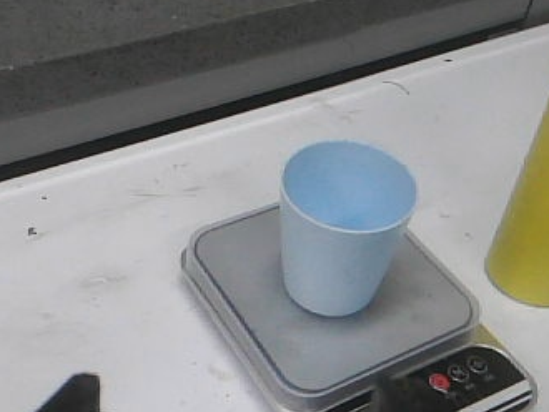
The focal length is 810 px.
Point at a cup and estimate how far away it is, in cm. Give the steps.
Position in the image: (346, 196)
Edge pixels: (347, 142), (347, 314)
Span in the image = 314 - 142 = 172 px
Physical span ~ 9.9 cm
Depth = focal length * physical span / span in the image = 810 * 9.9 / 172 = 46.6 cm
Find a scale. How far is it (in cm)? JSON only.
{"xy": [313, 366], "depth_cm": 45.3}
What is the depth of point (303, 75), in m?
0.69
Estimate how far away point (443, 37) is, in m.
0.74
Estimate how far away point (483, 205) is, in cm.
61.0
